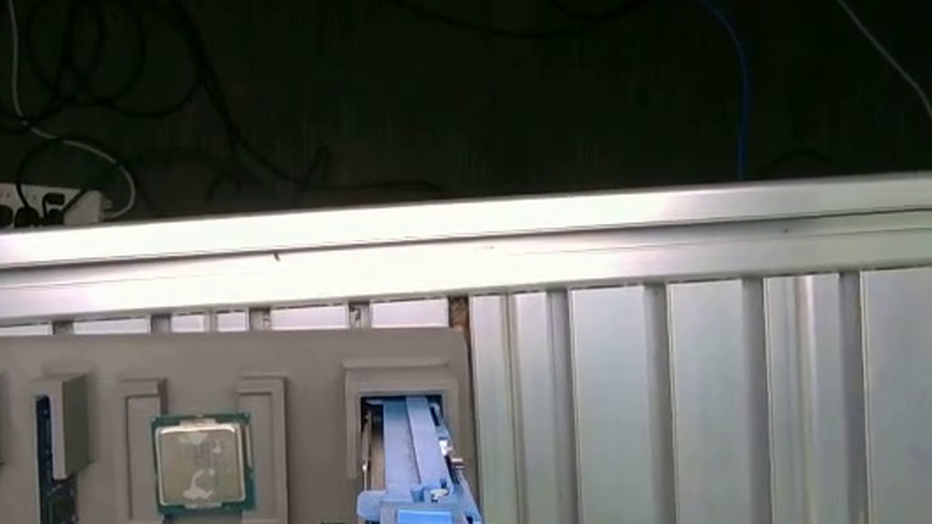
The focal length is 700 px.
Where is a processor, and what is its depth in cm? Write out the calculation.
Location: (202, 465)
Opposite edges: (199, 417), (204, 510)
Apparent span = √((204 − 199)² + (510 − 417)²) = 93 px
True span ≈ 3.5 cm
Distance from the camera = focal length × true span ÷ apparent span = 700 × 3.5 ÷ 93 = 26.3 cm
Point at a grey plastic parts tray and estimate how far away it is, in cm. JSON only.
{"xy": [310, 400], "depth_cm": 26.8}
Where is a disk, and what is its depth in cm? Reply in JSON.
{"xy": [416, 472], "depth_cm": 16.8}
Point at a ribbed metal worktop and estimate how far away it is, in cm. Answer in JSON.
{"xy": [685, 439], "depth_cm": 28.1}
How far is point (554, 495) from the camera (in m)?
0.281
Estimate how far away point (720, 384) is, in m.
0.280
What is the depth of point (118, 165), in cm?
109.7
